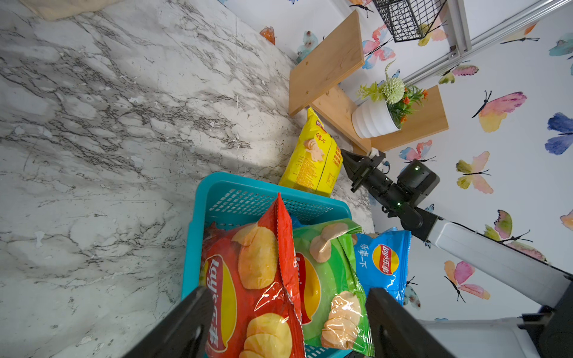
What's the distance from my viewpoint to the spot at 70,180?
Answer: About 9.3 inches.
Let me know the depth of the spot at 346,263.
Answer: About 9.7 inches.
Compare the depth of the spot at 483,254 and the spot at 218,178. Which is farther?
Answer: The spot at 483,254.
what is distance of the spot at 386,339 to the camera
Answer: About 3.1 inches.
Give me the range from the camera to the spot at 160,217.
Answer: About 11.4 inches.
In this picture, how far from the camera is the spot at 240,256?
Answer: About 6.8 inches.
